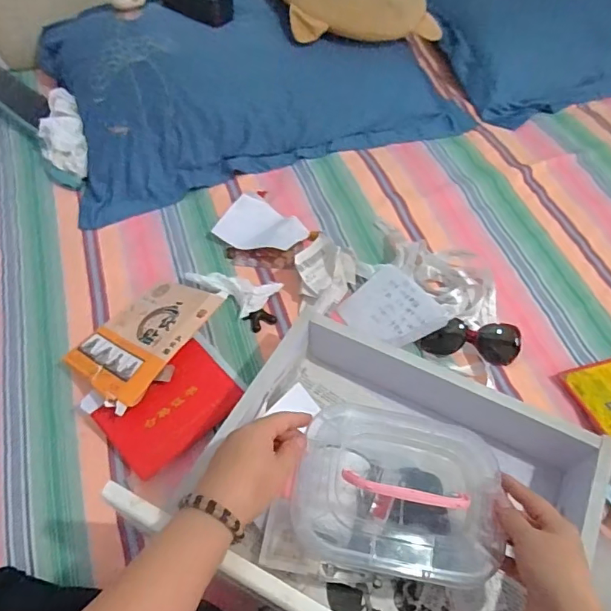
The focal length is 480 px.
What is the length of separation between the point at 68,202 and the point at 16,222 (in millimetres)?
86

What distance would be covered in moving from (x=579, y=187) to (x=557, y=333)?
1.036ft

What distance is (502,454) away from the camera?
0.564 meters

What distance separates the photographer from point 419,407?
589 mm

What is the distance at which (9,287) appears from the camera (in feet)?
2.427

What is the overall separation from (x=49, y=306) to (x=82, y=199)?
0.735 feet

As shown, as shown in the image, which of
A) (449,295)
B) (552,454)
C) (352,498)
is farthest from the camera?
(449,295)

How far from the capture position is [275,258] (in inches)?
30.86

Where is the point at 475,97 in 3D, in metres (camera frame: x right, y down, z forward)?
(0.339, -0.402, 1.015)

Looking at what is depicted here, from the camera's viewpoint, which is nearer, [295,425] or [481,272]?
[295,425]

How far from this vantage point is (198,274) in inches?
28.60

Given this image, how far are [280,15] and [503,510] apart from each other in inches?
36.25

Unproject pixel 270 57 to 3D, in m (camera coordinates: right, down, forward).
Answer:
(-0.061, -0.432, 0.930)

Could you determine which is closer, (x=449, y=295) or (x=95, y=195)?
(x=449, y=295)

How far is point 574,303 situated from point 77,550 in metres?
0.743

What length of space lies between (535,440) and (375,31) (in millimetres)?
788

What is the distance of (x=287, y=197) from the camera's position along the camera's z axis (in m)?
0.863

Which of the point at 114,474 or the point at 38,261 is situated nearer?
the point at 114,474

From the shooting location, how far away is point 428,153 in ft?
3.074

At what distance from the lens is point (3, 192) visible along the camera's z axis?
85.3 cm

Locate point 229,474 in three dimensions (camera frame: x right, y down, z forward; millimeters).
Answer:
(-59, 134, 363)

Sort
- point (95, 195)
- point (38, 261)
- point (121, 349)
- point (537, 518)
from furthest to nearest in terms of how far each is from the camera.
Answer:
point (95, 195) > point (38, 261) > point (121, 349) > point (537, 518)

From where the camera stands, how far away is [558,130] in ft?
3.208
